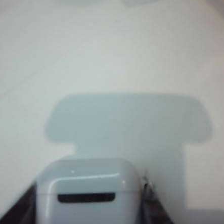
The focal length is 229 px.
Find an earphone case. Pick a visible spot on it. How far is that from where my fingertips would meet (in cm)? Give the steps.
Where the fingertips would meet: at (91, 195), depth: about 9.5 cm
Earphone case: at (88, 194), depth: about 8.3 cm
Ahead = object depth - fingertip depth = 8.3 - 9.5 = -1.2 cm
Right of the fingertips: about 0.0 cm
Down from the fingertips: about -0.5 cm
Distance = sqrt(ahead^2 + right^2 + down^2) = sqrt((-1.2)^2 + 0.0^2 + (-0.5)^2) = 1.3 cm
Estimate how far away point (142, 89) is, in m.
0.12
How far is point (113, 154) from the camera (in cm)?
11.4
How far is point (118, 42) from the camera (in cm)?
13.4
